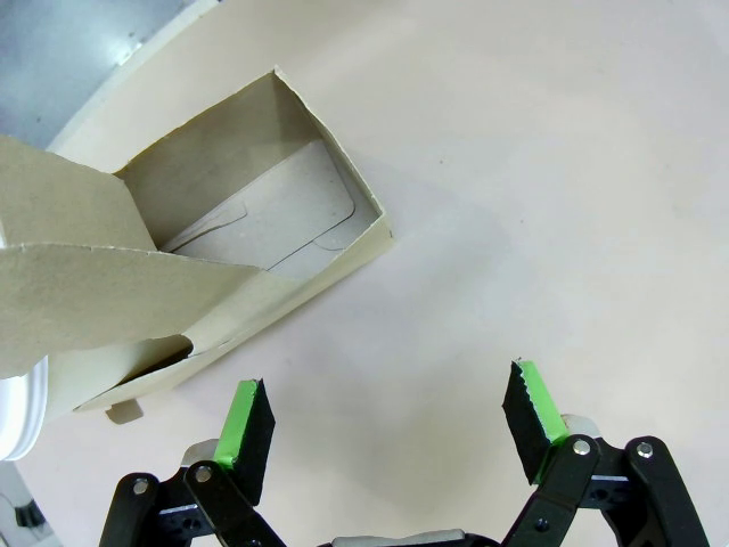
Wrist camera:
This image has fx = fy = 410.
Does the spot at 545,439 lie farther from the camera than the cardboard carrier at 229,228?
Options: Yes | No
No
